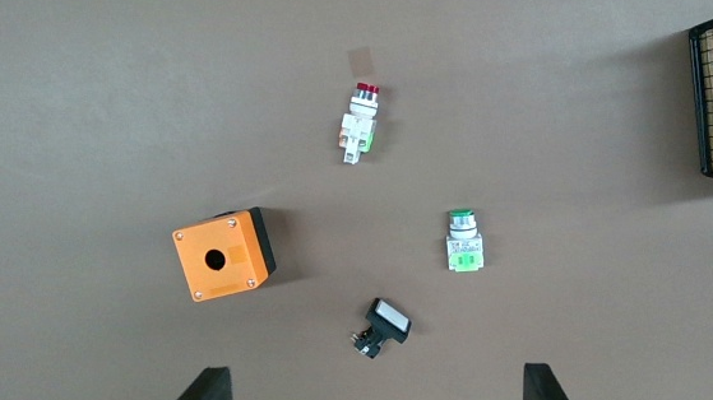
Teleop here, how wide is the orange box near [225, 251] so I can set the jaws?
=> About 9.0cm.
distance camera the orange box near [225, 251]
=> About 49.3cm.
